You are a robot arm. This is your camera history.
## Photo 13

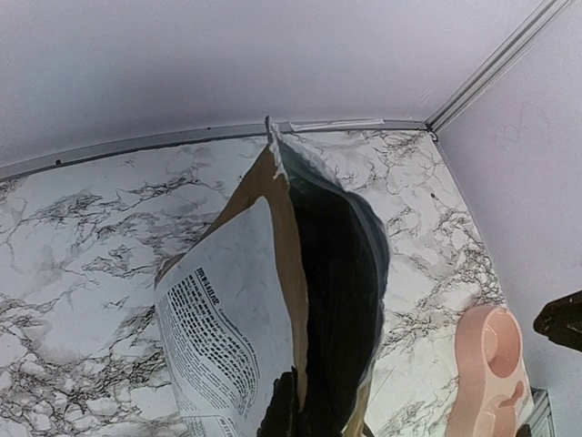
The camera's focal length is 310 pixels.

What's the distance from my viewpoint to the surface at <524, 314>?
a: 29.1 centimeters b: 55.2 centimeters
b
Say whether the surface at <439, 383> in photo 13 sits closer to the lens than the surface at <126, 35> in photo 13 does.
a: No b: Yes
a
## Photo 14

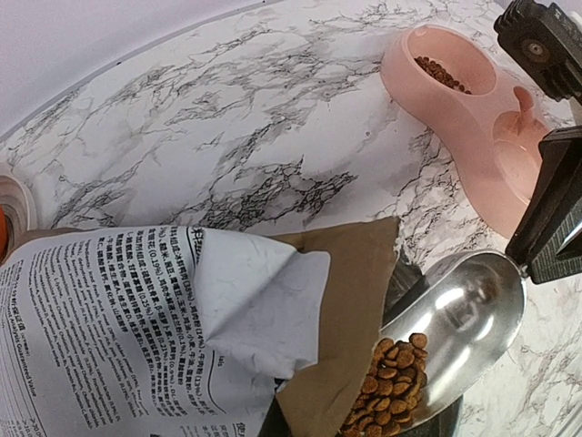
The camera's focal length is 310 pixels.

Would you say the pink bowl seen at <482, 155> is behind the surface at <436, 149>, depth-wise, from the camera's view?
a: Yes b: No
b
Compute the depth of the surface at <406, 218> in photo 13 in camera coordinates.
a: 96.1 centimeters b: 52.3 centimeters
b
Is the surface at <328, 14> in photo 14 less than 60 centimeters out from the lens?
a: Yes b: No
a
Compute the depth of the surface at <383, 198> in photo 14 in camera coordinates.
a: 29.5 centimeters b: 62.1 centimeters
a
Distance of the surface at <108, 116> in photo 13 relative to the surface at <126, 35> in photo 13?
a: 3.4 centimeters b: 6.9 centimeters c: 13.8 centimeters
c
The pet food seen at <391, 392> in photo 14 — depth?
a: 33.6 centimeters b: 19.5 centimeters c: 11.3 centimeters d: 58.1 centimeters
c
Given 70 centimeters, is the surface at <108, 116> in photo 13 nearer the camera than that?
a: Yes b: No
a
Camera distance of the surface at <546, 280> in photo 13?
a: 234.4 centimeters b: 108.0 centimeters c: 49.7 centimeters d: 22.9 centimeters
c
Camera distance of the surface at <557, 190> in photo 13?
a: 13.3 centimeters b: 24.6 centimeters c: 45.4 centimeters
c
